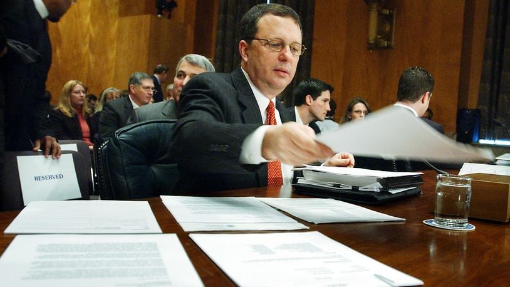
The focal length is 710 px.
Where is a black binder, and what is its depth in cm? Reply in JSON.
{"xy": [354, 194], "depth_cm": 197.1}
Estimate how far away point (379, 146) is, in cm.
145.5
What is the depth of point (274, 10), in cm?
227.5
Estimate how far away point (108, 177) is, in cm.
196.9
